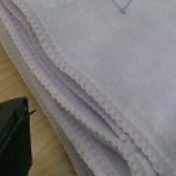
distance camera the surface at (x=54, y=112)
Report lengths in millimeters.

113 millimeters.

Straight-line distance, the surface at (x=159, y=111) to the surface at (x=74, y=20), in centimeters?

5.1 centimeters.

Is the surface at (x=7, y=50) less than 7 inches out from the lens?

Yes.

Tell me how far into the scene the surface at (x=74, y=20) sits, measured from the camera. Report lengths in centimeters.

12.8 centimeters.

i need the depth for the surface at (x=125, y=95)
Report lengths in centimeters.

11.0 centimeters.

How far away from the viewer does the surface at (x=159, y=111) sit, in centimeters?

10.8 centimeters.

